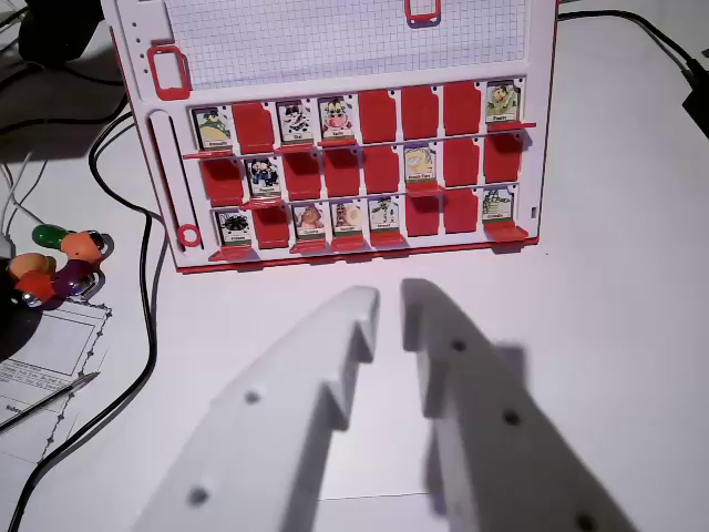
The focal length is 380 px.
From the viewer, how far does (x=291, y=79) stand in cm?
27.8

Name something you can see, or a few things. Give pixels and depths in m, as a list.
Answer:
- pen [50,401]: 0.293 m

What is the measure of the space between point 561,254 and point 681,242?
0.10 metres

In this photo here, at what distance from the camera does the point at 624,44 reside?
16.76 inches

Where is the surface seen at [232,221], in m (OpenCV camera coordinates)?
(-0.102, -0.025, 0.315)

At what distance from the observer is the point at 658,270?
31.7 centimetres

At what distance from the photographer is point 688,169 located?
0.36m

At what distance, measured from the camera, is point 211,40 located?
0.880 ft

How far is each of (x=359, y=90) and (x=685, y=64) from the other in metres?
0.38

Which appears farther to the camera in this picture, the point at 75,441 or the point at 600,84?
the point at 600,84

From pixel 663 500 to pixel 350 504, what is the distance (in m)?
0.21

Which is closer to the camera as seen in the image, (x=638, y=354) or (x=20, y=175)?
(x=638, y=354)

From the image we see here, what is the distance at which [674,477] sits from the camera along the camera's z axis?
10.09 inches

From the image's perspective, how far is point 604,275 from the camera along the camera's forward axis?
31.8 cm

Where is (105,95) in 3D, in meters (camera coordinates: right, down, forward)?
(-0.277, -0.173, 0.427)

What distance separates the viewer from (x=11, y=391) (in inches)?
11.68

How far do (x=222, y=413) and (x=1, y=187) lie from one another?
47.1cm

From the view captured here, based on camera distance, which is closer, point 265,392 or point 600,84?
point 265,392
